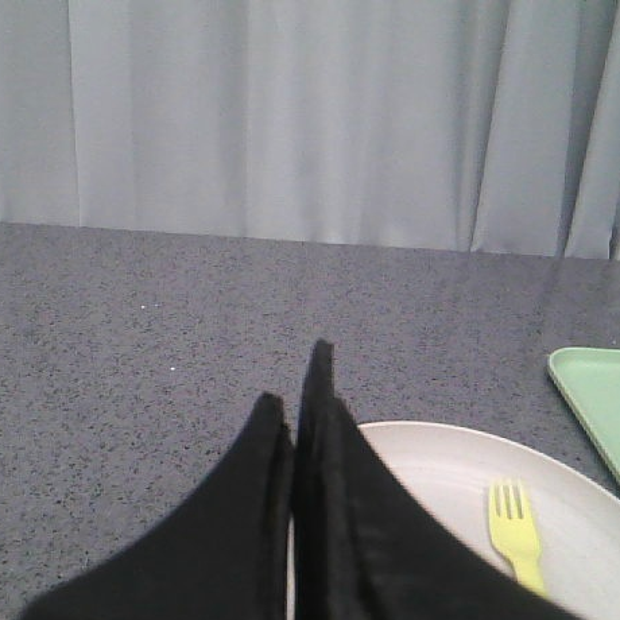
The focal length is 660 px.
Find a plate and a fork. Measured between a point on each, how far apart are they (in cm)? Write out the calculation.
Plate: at (609, 569), depth ≈ 34.6 cm
Fork: at (514, 535), depth ≈ 36.2 cm
Gap in the image plane ≈ 4.6 cm
Depth gap = 36.2 - 34.6 = 1.6 cm
Straight-line distance = √(gap in the image plane² + depth gap²) = √(4.6² + 1.6²) = 4.9 cm
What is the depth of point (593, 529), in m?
0.363
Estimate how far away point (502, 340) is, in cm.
57.7
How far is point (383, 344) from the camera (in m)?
0.554
